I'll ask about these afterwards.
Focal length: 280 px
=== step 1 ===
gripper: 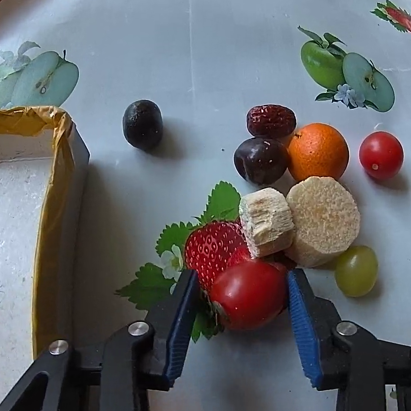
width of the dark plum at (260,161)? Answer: Something like 2.5 cm.
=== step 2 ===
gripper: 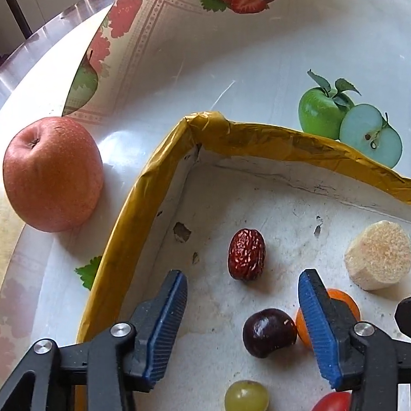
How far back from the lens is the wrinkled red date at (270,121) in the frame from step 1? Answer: 15.0 cm.
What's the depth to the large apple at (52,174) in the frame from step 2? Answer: The depth is 12.3 cm.
